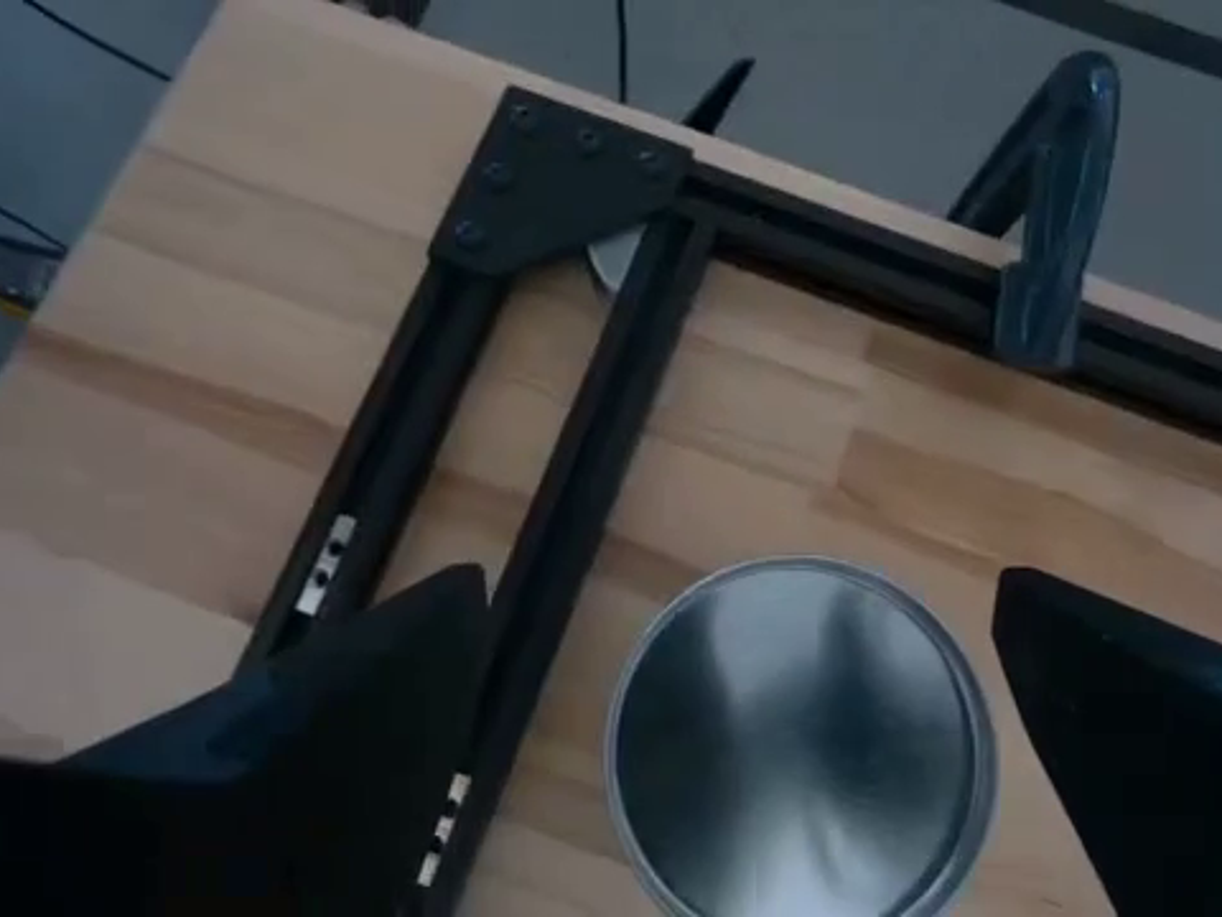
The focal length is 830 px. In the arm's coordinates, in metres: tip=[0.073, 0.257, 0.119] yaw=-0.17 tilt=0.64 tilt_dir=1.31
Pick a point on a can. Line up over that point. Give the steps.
Can: at (803, 755)
Going straight down, the gripper lands at: (726, 632)
Offset right in the image ≈ 0.013 m
Offset up in the image ≈ -0.020 m
Image right, in the arm's axes = (cos(yaw), sin(yaw)) = (cos(-0.17), sin(-0.17)) = (0.986, -0.169)
Image up, in the arm's axes = (-sin(yaw), cos(yaw)) = (0.169, 0.986)
Move = offset right × image right + offset up × image up = 0.013 × (0.986, -0.169) + (-0.020) × (0.169, 0.986) = (0.009, -0.022) m
Target = tip + move = (0.073, 0.257) + (0.009, -0.022) = (0.082, 0.235) m
Distance to move = √(0.009² + (-0.022)²) = 0.024 m
Lined up before the move (within 0.02 m)? 0.024 ≥ 0.02, so no
